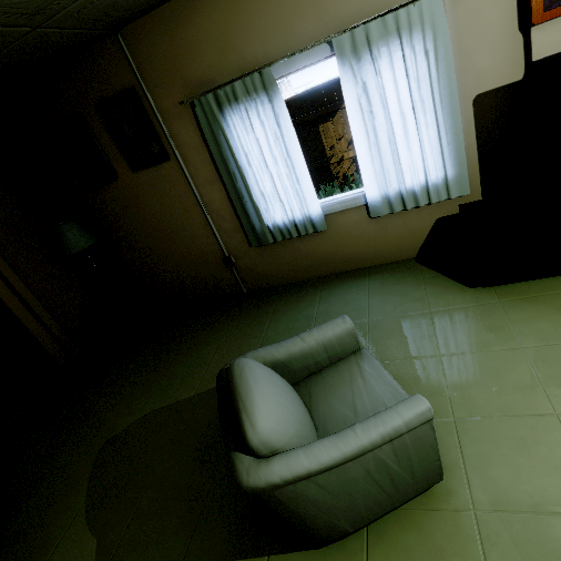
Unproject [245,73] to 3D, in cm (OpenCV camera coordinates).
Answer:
(-29, -174, 295)

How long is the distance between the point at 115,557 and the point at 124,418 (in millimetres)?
1179

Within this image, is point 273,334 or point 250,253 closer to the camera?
point 273,334

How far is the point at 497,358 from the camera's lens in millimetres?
2303

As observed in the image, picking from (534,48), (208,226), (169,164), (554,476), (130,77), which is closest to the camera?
(554,476)

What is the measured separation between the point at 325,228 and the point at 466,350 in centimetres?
174

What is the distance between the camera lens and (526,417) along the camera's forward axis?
6.36 ft

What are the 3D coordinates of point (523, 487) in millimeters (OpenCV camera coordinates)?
(1146, 971, 1683)

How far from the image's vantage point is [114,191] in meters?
3.93

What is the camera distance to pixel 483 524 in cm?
162

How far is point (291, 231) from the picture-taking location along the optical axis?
3677 millimetres

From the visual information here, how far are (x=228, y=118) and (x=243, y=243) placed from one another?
4.29 feet

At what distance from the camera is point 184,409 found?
9.73 ft

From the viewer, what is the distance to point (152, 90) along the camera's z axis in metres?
3.25

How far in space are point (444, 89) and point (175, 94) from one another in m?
2.30

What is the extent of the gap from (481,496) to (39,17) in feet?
11.9

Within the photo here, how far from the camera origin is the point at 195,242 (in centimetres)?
409

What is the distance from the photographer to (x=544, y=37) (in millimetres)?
2402

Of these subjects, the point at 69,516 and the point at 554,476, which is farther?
the point at 69,516

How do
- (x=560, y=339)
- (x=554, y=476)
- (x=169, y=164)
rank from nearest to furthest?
1. (x=554, y=476)
2. (x=560, y=339)
3. (x=169, y=164)

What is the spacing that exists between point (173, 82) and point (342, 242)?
2186mm

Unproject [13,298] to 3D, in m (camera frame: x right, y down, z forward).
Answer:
(-2.73, 0.18, 3.64)

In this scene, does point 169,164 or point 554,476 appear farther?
point 169,164
